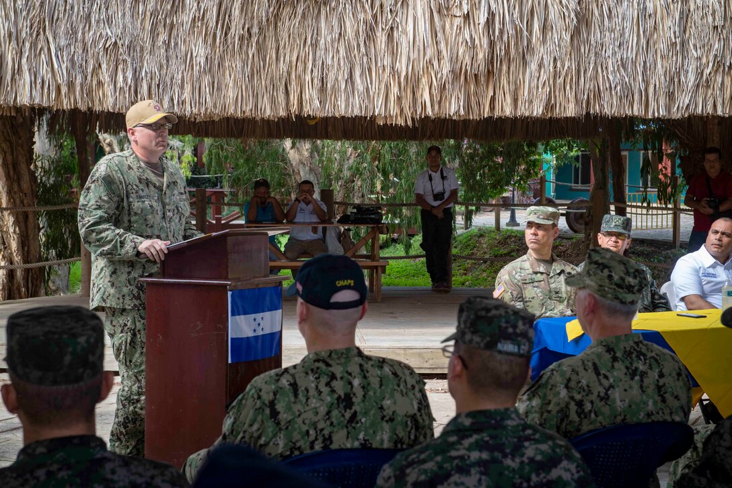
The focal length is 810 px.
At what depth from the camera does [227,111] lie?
6012 mm

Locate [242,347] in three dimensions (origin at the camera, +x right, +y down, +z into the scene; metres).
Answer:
(-0.55, 0.46, 3.62)

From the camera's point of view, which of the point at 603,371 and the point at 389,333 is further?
the point at 389,333

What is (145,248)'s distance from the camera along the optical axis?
12.1 ft

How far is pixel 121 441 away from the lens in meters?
3.88

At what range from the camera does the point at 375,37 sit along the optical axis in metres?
5.95

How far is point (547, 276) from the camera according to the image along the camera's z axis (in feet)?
15.9

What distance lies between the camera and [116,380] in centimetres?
609

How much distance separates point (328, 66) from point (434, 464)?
4.54 meters

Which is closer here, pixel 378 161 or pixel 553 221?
pixel 553 221

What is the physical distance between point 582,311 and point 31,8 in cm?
481

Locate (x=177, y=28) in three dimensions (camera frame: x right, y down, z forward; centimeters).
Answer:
(-139, -160, 599)

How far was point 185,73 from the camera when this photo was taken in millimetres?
5988

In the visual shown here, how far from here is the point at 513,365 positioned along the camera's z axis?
204 centimetres

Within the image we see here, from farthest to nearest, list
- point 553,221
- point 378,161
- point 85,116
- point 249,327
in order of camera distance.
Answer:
point 378,161 → point 85,116 → point 553,221 → point 249,327

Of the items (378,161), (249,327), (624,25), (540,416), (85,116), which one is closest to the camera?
(540,416)

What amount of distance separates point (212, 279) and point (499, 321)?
1862 millimetres

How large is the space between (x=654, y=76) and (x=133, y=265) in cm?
414

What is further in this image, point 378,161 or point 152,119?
point 378,161

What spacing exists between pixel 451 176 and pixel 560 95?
12.2 feet

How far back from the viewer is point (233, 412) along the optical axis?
7.69ft

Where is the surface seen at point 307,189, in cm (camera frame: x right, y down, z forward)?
(-72, -67, 997)

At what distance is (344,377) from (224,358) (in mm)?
1373
